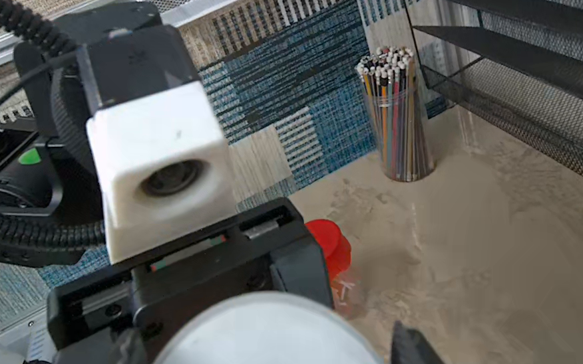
**Would you say the point at (178, 266) lies more than 300 mm from where the camera is?**
no

**Would you say the point at (524, 192) lies more than 300 mm from where the camera is?**
yes

**Would you say the point at (400, 333) lies more than 200 mm from where the camera is?**
no

